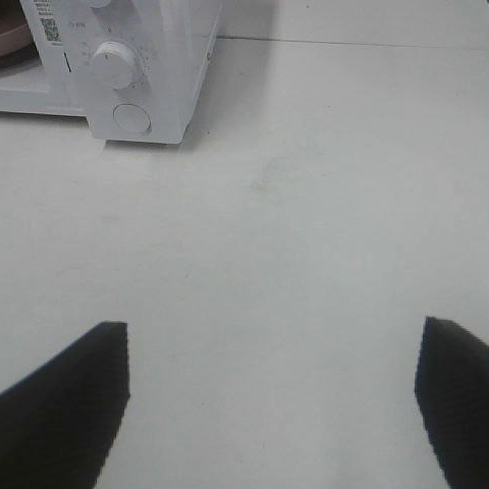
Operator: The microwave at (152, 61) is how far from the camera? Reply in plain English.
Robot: Roughly 0.453m.
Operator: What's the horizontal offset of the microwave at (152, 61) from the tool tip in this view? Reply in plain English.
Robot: Something like 0.100m left.
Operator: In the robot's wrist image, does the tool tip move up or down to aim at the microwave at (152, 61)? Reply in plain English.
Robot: In the picture, up.
